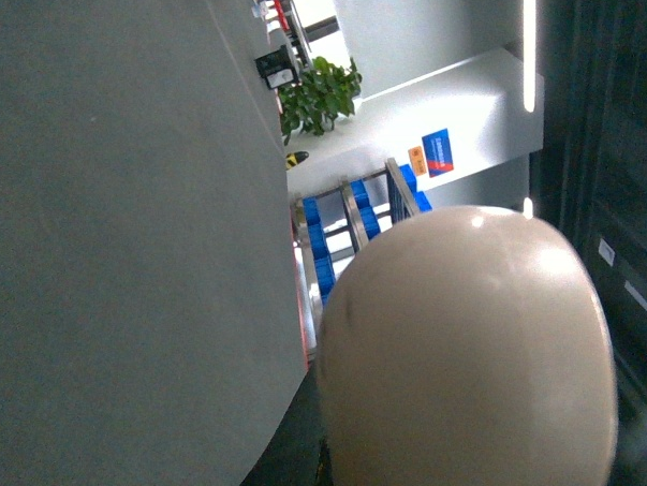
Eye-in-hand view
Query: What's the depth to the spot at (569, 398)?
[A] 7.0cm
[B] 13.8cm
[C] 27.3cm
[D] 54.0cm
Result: A
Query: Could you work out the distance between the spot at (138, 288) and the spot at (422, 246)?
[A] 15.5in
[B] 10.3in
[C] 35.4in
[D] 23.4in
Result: A
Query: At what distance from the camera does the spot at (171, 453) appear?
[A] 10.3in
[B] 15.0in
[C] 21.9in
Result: B
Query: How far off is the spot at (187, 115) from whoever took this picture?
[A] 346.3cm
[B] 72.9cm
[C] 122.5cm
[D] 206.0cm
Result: B
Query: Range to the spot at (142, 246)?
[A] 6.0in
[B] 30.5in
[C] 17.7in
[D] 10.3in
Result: C
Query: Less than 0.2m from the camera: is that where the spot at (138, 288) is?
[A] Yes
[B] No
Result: B
